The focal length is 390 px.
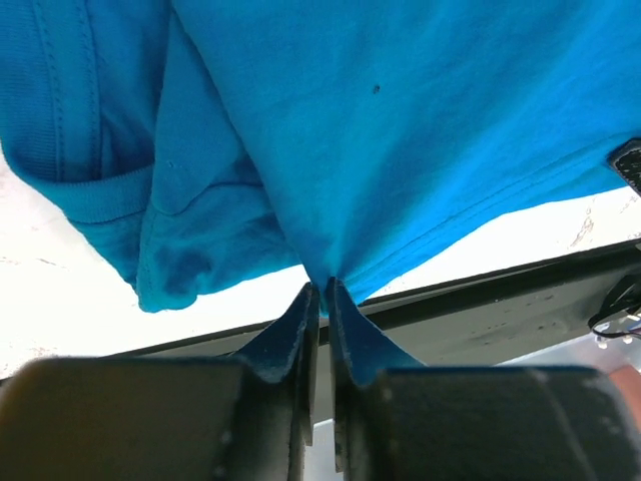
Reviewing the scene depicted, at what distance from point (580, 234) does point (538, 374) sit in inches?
10.69

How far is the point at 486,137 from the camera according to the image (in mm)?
135

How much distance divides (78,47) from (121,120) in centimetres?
2.0

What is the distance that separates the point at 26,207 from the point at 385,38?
0.115 m

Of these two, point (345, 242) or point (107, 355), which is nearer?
point (345, 242)

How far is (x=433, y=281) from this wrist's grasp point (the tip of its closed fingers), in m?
0.106

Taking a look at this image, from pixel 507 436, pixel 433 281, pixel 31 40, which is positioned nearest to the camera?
pixel 507 436

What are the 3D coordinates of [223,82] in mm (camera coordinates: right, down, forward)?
(-26, -40, 98)

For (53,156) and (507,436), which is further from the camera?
(53,156)

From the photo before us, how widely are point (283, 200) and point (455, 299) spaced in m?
0.184

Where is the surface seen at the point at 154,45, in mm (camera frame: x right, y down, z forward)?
(-42, -48, 94)

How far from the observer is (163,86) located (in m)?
0.095

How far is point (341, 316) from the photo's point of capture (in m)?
0.109

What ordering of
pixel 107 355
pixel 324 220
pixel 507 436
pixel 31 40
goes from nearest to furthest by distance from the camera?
pixel 507 436 → pixel 31 40 → pixel 324 220 → pixel 107 355

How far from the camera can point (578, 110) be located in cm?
14.7

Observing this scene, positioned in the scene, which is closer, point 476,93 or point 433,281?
point 476,93

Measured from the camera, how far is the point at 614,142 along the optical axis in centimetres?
15.9

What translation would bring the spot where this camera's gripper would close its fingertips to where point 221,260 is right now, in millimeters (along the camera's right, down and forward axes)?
(-36, -12, -9)

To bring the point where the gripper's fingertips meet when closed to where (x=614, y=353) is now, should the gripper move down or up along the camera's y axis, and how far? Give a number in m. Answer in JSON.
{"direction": "down", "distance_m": 0.135}

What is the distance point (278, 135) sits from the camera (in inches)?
4.28

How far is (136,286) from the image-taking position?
129mm

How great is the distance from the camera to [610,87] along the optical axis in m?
0.143

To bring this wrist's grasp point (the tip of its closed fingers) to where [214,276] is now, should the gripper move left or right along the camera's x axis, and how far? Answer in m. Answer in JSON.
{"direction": "left", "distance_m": 0.038}

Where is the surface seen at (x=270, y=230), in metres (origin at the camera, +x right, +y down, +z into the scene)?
(-0.020, -0.004, 0.143)

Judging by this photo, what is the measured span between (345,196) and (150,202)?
5.9cm

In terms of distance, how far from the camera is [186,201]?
110mm

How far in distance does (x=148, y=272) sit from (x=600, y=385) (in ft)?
0.386
